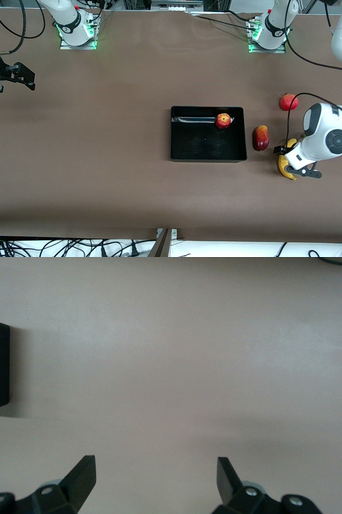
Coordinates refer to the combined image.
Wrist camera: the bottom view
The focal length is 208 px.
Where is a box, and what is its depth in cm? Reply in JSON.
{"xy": [4, 364], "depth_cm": 55.7}
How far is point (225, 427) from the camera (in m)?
0.598
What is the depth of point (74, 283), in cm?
55.8
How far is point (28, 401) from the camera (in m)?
0.593
